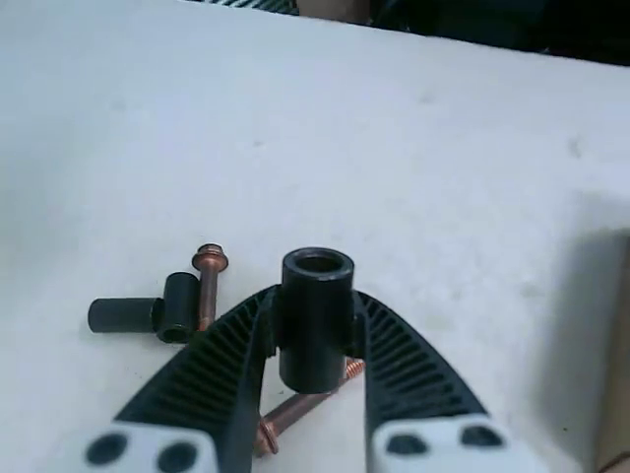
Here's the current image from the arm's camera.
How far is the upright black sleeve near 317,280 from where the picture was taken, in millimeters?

Roughly 115 mm.

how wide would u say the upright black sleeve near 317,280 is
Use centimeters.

2.1 cm, roughly.

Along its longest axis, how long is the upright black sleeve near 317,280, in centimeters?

around 4.2 cm

